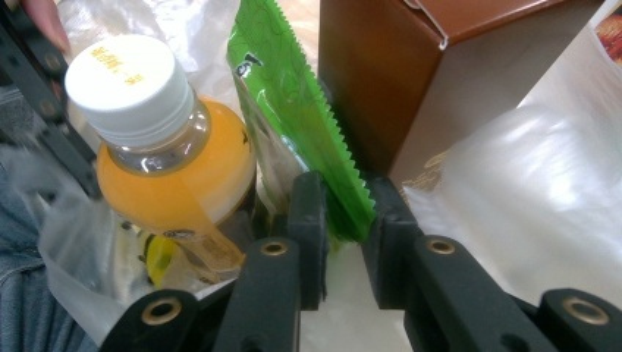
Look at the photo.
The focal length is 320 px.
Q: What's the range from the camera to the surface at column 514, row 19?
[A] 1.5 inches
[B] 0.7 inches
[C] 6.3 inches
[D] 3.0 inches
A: [D]
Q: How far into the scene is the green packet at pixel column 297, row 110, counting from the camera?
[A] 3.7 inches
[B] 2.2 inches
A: [A]
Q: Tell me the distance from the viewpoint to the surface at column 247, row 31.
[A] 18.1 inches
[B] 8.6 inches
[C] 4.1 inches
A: [C]
